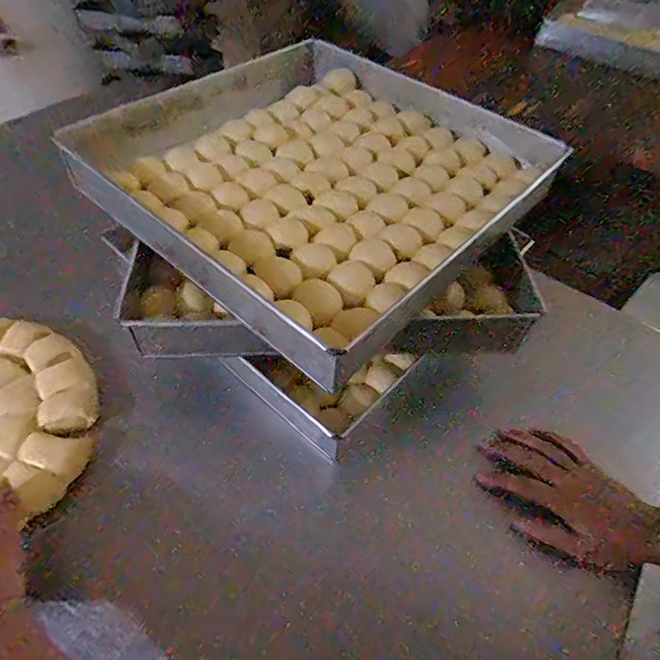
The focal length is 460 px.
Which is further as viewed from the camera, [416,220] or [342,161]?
[342,161]

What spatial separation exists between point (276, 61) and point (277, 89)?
0.128ft

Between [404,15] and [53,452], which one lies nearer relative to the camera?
[53,452]

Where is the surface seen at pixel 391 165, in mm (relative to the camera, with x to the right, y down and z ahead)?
(72, -194, 542)

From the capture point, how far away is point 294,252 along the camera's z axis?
443mm

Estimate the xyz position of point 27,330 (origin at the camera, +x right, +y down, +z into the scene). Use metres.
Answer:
(-0.345, 0.001, 0.522)

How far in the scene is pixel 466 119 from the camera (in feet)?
1.863

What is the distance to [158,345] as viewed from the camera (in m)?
0.477

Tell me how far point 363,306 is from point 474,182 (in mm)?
225

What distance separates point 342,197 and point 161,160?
0.213m

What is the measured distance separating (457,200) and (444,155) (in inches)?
3.28

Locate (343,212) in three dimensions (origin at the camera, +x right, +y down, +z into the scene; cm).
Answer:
(1.4, -12.4, 48.7)

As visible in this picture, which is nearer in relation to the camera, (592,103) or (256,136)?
(592,103)

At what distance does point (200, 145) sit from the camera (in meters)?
0.538

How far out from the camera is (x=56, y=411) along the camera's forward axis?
468 mm

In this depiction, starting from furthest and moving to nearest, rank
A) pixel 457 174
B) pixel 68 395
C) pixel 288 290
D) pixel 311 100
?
1. pixel 311 100
2. pixel 457 174
3. pixel 68 395
4. pixel 288 290

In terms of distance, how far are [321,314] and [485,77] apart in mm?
339

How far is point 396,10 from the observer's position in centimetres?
53.7

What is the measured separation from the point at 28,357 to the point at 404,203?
1.452 ft

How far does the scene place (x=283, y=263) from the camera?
436 millimetres

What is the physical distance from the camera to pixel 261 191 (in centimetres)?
50.3

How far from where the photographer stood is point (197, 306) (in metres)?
0.474

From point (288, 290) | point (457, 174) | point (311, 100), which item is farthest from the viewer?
point (311, 100)
